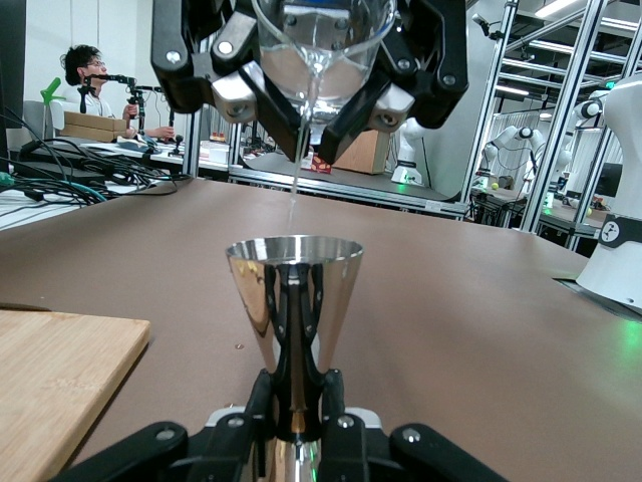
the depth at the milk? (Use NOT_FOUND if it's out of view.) NOT_FOUND
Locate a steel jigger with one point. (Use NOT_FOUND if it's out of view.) (x=293, y=291)
